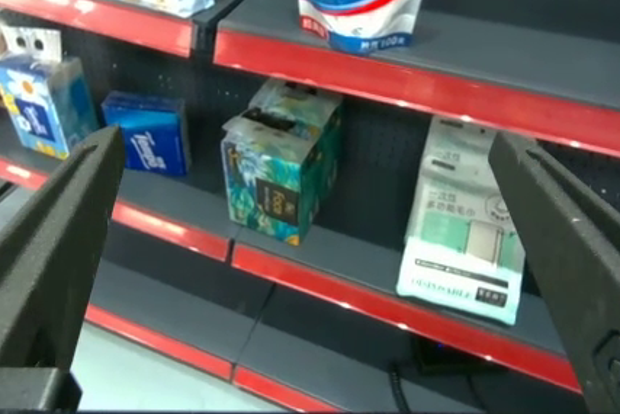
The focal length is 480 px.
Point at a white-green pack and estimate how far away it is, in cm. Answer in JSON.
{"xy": [461, 269], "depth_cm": 71.3}
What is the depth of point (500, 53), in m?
0.51
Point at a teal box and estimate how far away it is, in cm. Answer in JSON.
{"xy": [45, 92], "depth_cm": 80.5}
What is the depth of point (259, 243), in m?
0.79
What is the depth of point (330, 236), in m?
0.81
